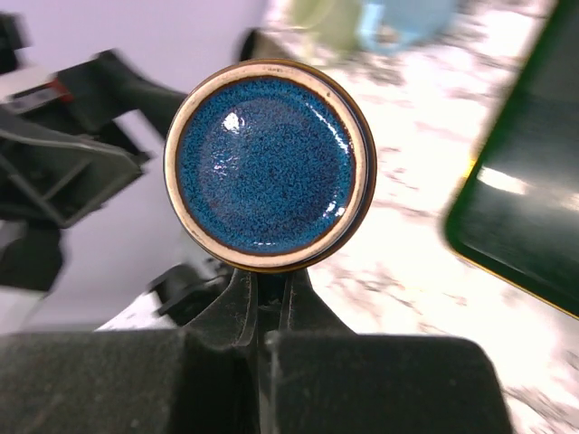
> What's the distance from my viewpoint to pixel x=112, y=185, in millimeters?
227 mm.
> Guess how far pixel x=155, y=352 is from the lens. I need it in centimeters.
3.2 cm.
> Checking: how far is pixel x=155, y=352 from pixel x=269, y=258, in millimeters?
62 mm.
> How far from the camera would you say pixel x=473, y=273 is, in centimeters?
33.0 cm.
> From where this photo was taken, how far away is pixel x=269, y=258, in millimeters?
94 mm.
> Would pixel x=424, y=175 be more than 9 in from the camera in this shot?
Yes.
